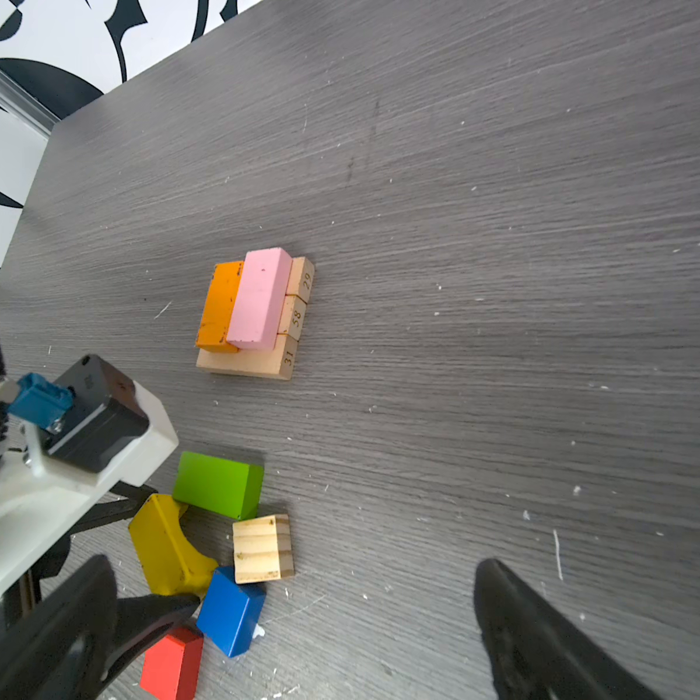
With the gripper at the image centre, which of its sides is less likely to bump the blue square @ (230, 606), right or left? -> Right
If the gripper is at the image centre, which way, left or right, must it move in the image to get away from the orange block @ (226, 275)? -> Right
Suppose the image is a map with north at the bottom. Is the orange block @ (226, 275) north of the green block @ (219, 485)? -> No
